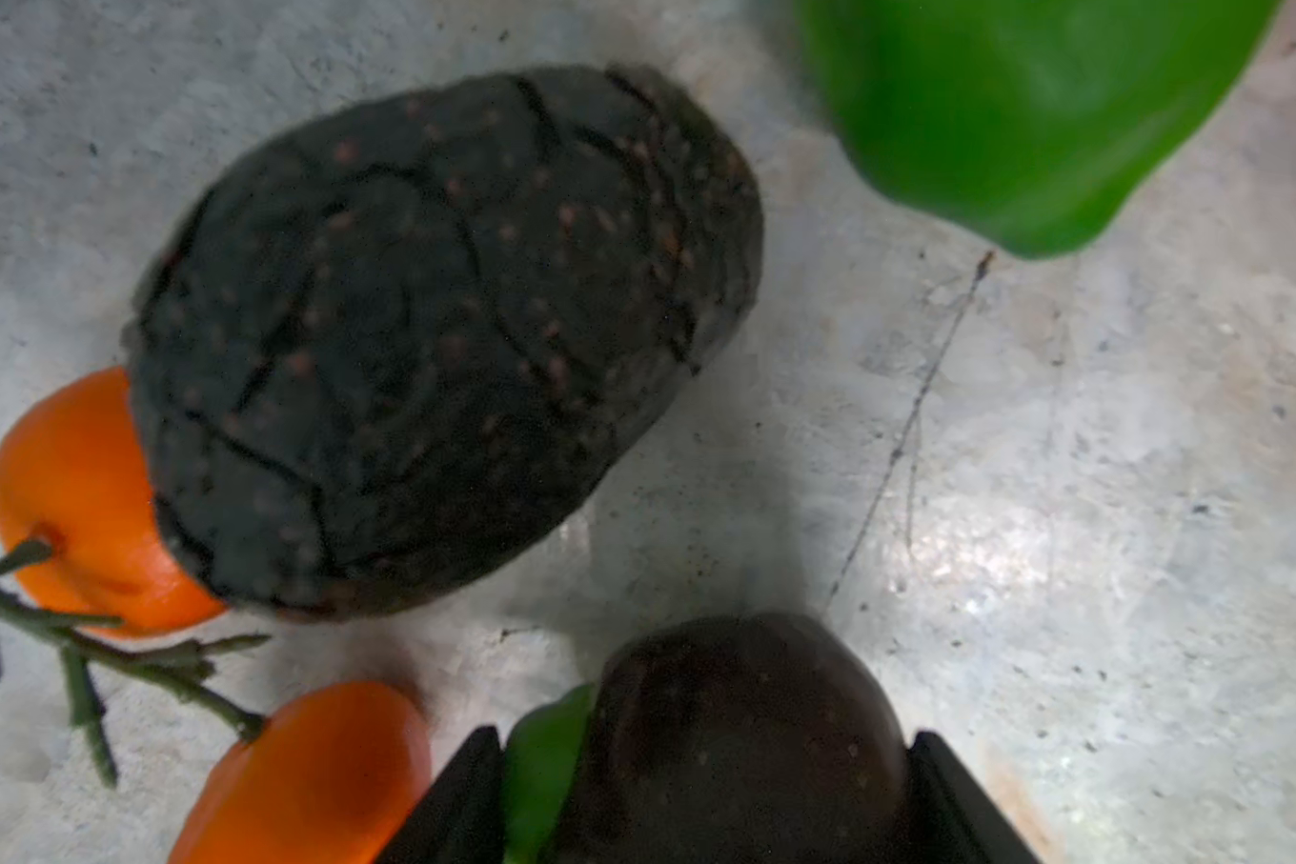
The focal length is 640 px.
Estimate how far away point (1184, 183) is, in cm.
10.1
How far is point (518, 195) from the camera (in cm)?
6.1
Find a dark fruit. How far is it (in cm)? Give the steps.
Position in the image: (739, 811)
Opposite edges: (575, 781), (908, 781)
Size in pixels = 908 - 575 = 333 px
Physical size ≈ 4.0 cm
Depth = focal length * physical size / size in pixels = 640 * 4.0 / 333 = 7.7 cm
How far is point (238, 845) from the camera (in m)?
0.10
